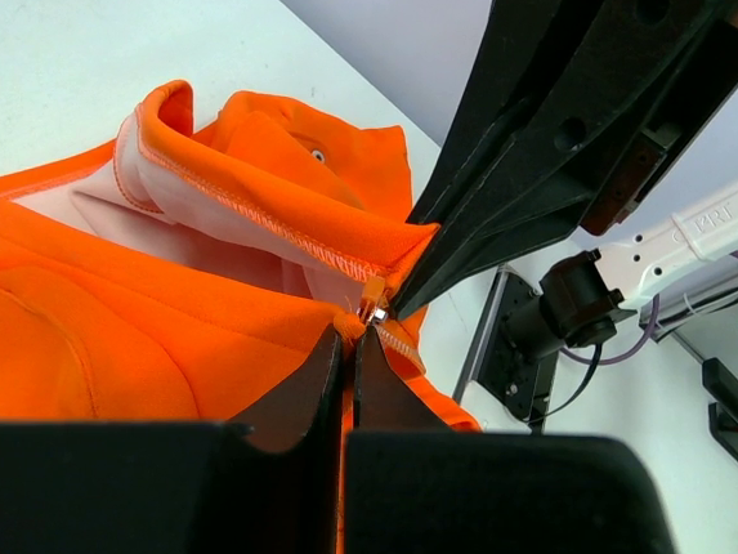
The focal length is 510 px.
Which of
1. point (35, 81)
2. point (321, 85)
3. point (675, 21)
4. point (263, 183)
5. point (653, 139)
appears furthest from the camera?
point (321, 85)

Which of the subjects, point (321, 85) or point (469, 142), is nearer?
point (469, 142)

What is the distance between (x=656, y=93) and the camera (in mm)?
128

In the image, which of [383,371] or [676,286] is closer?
[383,371]

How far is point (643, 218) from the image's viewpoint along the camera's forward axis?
0.75m

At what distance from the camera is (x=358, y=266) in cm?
16.6

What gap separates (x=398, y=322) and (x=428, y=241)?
0.03m

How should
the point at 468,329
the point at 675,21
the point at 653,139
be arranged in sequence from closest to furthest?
the point at 675,21, the point at 653,139, the point at 468,329

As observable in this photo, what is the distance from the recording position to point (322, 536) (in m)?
0.07

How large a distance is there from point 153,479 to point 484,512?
0.067 feet

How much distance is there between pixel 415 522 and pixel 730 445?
0.98m

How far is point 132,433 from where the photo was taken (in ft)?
0.11

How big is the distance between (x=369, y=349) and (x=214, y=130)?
409 mm

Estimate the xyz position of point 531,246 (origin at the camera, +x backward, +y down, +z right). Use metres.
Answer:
(-0.182, -0.011, 0.059)

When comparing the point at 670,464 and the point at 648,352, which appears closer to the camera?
the point at 670,464

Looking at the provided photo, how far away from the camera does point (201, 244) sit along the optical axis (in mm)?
413

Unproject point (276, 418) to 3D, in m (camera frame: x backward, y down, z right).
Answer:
(-0.081, 0.023, -0.015)

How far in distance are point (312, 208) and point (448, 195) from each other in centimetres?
4.4

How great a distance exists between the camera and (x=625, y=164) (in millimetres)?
156

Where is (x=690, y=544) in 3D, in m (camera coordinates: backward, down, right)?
(-0.618, 0.333, 0.401)

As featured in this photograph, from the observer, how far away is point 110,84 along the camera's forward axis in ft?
1.53

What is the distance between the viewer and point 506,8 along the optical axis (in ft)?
0.42

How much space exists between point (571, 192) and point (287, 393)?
12.0 cm
